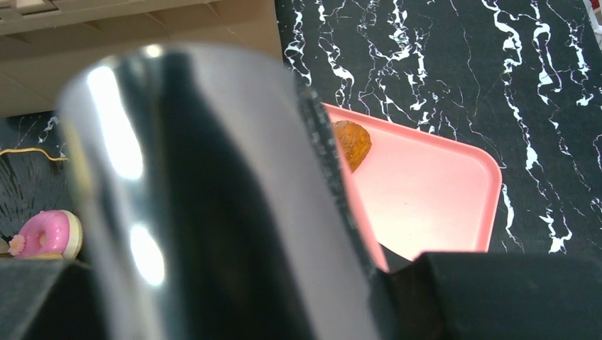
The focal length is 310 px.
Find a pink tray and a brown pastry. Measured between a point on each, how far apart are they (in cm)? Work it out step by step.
Pink tray: pixel (427, 178), depth ~ 34.2 cm
Brown pastry: pixel (352, 134), depth ~ 33.9 cm
Difference in the image plane ~ 9.7 cm
Depth difference = 34.2 - 33.9 = 0.3 cm
Total distance = sqrt(difference in the image plane**2 + depth difference**2) = sqrt(9.7**2 + 0.3**2) = 9.7 cm
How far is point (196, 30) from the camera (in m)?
0.305
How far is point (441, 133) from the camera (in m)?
0.361
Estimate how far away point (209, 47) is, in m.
0.323
